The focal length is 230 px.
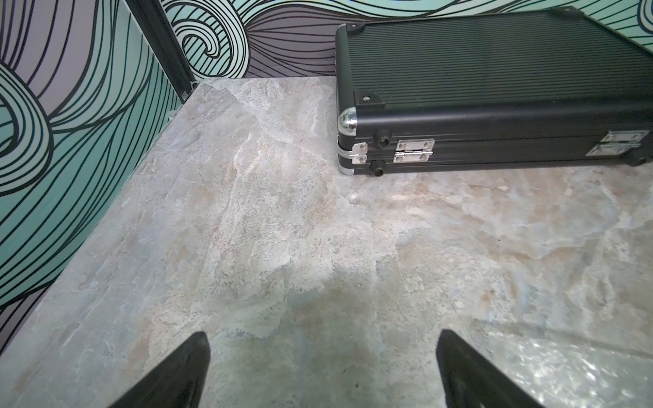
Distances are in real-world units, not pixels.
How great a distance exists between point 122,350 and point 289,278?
12.5cm

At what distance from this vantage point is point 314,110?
305 millimetres

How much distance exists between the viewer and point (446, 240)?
0.185 metres

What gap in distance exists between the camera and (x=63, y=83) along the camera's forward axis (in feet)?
0.790

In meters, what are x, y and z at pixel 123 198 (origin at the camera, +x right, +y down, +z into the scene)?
(-0.220, -0.007, 0.252)

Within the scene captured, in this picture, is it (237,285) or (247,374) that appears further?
(237,285)

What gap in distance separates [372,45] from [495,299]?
0.264 metres

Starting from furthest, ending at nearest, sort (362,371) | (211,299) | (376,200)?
(376,200), (211,299), (362,371)

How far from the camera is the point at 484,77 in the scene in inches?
8.10

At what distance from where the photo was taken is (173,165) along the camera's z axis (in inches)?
10.80

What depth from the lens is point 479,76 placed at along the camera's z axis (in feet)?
0.681

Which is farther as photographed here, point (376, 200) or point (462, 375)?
point (376, 200)

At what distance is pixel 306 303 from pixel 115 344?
14.0 centimetres

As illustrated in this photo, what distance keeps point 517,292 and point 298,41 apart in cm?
39.5

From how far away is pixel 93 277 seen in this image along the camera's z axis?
0.199m

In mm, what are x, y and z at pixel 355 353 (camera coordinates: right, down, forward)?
(21, 89, 147)

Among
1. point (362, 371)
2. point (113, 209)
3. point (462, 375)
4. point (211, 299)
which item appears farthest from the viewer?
point (113, 209)

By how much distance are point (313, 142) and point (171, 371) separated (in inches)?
9.19

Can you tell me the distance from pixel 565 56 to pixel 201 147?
39.4 centimetres

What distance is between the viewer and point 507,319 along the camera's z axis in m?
0.150

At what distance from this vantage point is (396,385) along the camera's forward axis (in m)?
0.136

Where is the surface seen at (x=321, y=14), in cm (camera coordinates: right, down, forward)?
(-0.3, -25.8, 32.8)

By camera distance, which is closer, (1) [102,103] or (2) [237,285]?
(2) [237,285]
